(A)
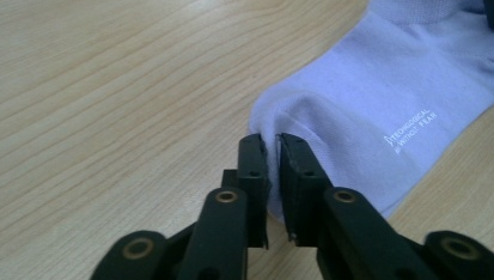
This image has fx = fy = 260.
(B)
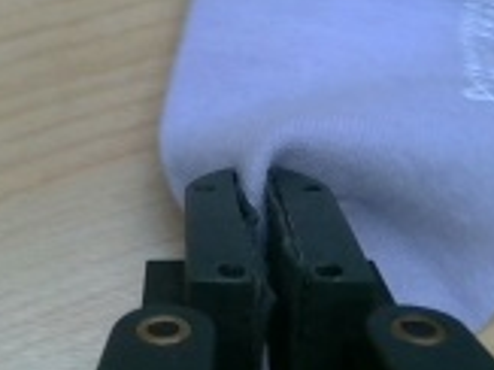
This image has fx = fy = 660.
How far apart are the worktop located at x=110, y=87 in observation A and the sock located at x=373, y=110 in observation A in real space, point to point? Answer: approx. 142 millimeters
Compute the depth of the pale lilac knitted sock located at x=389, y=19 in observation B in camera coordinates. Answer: approx. 149 millimeters
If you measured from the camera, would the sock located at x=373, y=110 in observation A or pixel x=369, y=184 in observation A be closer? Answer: pixel x=369, y=184 in observation A
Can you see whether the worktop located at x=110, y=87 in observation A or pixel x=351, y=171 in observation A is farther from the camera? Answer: the worktop located at x=110, y=87 in observation A
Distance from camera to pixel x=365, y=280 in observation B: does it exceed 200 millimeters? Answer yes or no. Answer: no
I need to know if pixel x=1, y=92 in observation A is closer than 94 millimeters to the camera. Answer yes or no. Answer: no
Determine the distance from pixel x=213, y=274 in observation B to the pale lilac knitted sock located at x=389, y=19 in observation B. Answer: approx. 92 millimeters
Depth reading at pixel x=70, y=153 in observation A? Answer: approx. 127 millimeters
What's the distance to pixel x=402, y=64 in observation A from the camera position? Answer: approx. 148 millimeters
